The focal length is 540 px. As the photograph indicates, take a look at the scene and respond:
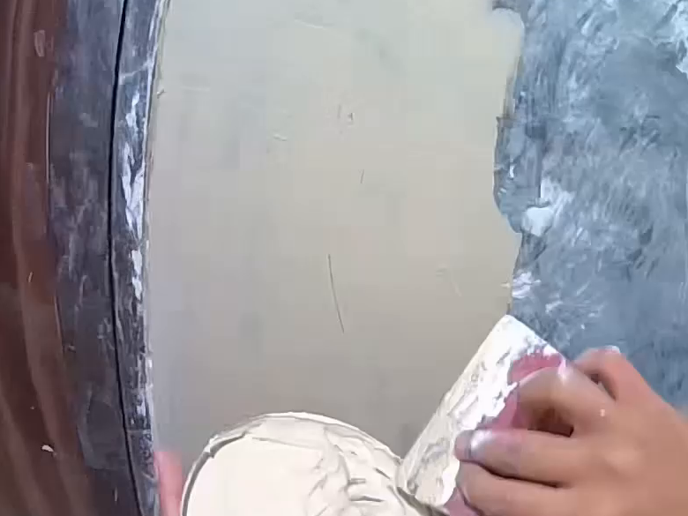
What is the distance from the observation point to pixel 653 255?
0.39 meters

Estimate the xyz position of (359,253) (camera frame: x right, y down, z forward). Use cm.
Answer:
(1.2, -0.3, 42.2)

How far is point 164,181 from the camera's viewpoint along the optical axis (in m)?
0.42

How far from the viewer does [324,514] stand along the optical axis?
29.3 centimetres

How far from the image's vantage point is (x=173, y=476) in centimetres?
27.9

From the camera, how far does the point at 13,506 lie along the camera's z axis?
0.96 metres

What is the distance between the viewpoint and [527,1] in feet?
1.09

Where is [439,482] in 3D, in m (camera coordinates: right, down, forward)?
(0.052, 0.126, 0.282)

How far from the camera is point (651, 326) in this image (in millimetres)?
410

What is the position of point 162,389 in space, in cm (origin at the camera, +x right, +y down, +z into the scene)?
(-17.9, 12.3, 49.6)

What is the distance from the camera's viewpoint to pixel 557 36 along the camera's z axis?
1.112ft

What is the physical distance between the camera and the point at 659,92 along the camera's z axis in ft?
1.12
